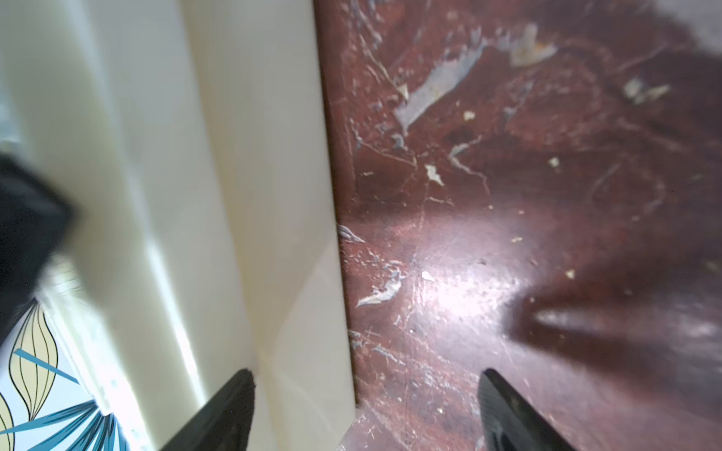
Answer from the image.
Query: what is distance of pixel <678, 356> to the camera
(Unit: inches) Use a full sentence.
Result: Pixel <678, 356> appears at a camera distance of 3.1 inches.
Query: Need to know how much deeper pixel <435, 379> is than pixel <491, 320>. (Unit: inches) Use a full sentence.
Result: Pixel <435, 379> is more remote from the camera than pixel <491, 320> by 1.0 inches.
Query: So how far away from us is pixel <306, 7> in this picture in inches? Use a full sentence.
Result: Seen from the camera, pixel <306, 7> lies at a depth of 4.2 inches.
Query: Who is nearer to the camera, pixel <479, 420> or pixel <377, 430>? Use a full sentence.
Result: Weighing pixel <479, 420> against pixel <377, 430> for camera distance, the nearer is pixel <479, 420>.
Query: What's the range from the camera to pixel <173, 306> in inches? Use a full sentence.
Result: The depth of pixel <173, 306> is 3.2 inches.
